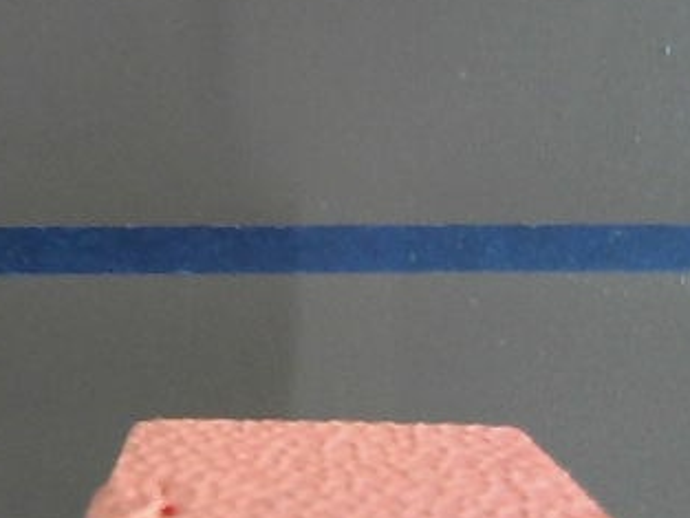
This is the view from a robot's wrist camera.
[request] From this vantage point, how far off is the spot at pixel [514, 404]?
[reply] approximately 0.222 metres
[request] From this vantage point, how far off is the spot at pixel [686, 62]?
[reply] approximately 0.220 metres
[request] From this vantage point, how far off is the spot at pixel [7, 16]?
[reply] approximately 0.200 metres
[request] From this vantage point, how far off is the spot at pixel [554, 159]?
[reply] approximately 0.218 metres
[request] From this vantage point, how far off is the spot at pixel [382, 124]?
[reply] approximately 0.213 metres
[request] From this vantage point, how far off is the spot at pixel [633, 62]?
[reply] approximately 0.218 metres
